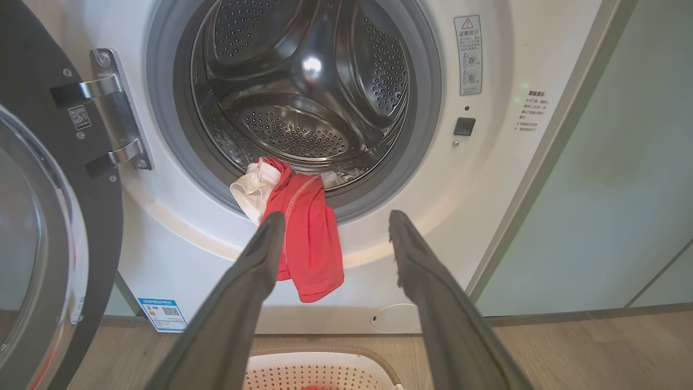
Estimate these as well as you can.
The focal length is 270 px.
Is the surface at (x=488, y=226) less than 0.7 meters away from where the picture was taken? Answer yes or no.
Yes.
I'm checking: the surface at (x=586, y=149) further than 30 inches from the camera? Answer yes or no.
No.
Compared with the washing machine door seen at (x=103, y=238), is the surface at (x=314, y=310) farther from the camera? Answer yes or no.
Yes.
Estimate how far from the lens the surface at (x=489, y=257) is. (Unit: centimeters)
44.9 centimeters.
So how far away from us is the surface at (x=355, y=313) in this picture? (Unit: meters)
0.516 meters.
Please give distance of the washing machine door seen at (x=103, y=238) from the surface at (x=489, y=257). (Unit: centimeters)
53.8 centimeters.
